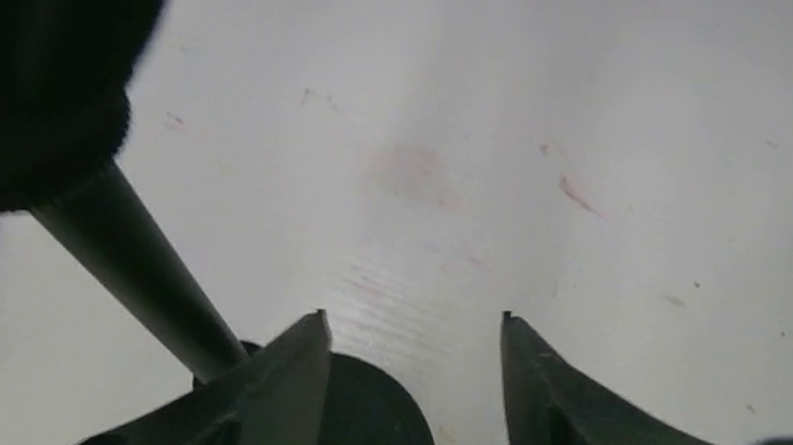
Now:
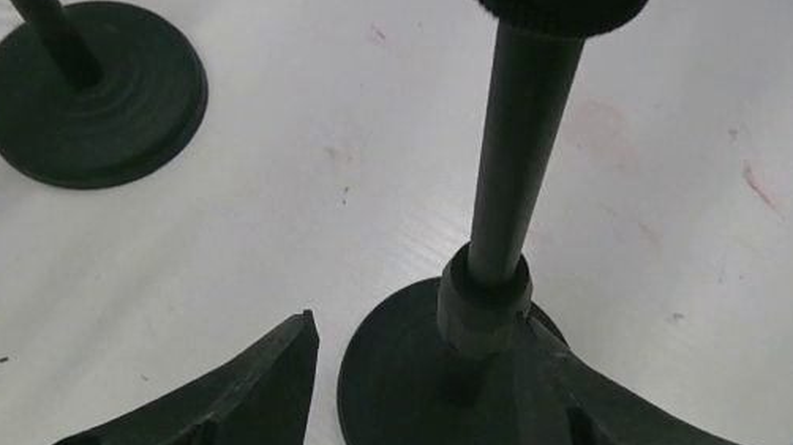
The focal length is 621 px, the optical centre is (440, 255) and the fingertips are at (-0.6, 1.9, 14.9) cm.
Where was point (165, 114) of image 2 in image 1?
out of view
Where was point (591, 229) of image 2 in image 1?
[420, 272]
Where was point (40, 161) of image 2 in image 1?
out of view
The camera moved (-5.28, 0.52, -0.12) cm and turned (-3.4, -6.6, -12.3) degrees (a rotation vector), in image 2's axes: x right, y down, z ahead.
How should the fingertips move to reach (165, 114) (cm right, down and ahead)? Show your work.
Match in image 1: out of view, so can't triangulate
Depth by eye ~ 31.5 cm
Right of the camera ~ -14.1 cm
Down from the camera ~ -7.2 cm
Offset = (right, down, depth) - fingertips = (-14.1, -7.2, 31.5) - (-0.6, 1.9, 14.9) = (-13.5, -9.1, 16.6) cm
Between the fingers? no
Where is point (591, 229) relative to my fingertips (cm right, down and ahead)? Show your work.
Match in image 1: (420, 272)
Lens distortion: small
Corrected for the turn = (420, 272) rotated by (3.4, 6.6, 12.3) degrees = (492, 238)
Disparity in x = 492 - 591 = -99 px
Pixels from centre = 492 - 440 = 52 px
Depth = (focal length * move right - pixels from centre * move ahead) / disparity = (621 * (-5.28) - 52 * (-0.12)) / (-99) = (-3278.88 - (-6.24)) / (-99) = -3272.64 / (-99) = 33.1 cm
Right of the camera = (x - centre x) * depth / focal length = (591 - 440) * 33.1 / 621 = 8.0 cm
Down from the camera = (y - centre y) * depth / focal length = (229 - 255) * 33.1 / 621 = -1.4 cm
Offset = (right, down, depth) - fingertips = (8.0, -1.4, 33.1) - (-0.6, 1.9, 14.9) = (8.6, -3.3, 18.2) cm
Between the fingers? no
